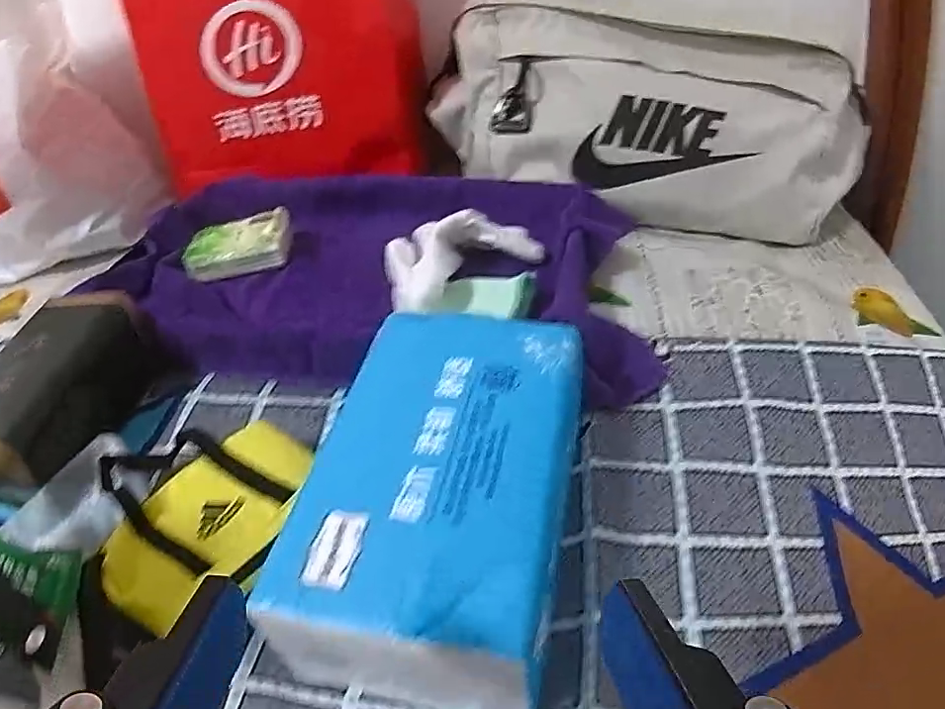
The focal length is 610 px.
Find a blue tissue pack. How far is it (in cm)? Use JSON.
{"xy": [408, 574], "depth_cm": 17.6}
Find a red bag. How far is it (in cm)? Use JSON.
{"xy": [275, 38], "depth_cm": 39.9}
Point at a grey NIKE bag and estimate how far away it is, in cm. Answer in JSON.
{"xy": [705, 132], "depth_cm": 37.2}
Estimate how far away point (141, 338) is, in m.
0.331
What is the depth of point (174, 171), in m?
0.503
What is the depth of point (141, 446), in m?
0.314
